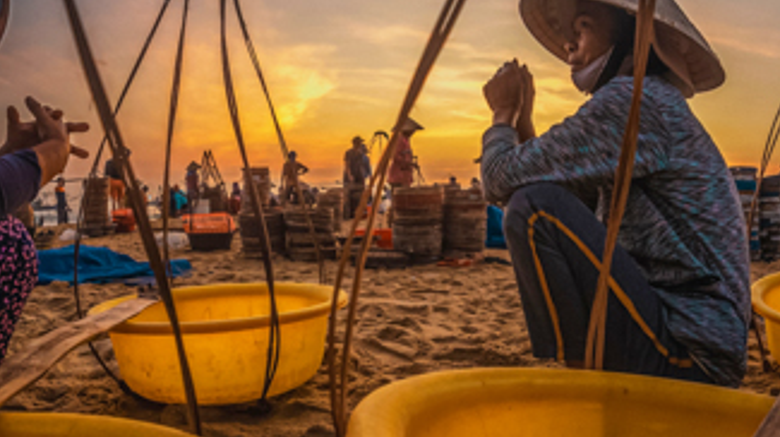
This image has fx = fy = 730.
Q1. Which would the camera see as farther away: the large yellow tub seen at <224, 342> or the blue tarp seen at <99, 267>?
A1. The blue tarp

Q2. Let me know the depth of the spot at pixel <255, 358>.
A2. Approximately 1.55 m

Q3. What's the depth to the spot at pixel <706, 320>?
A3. Approximately 1.35 m

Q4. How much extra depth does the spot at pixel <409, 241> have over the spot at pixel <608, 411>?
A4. Approximately 3.21 m

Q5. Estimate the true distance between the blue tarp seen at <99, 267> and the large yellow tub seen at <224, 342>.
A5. Approximately 2.27 m

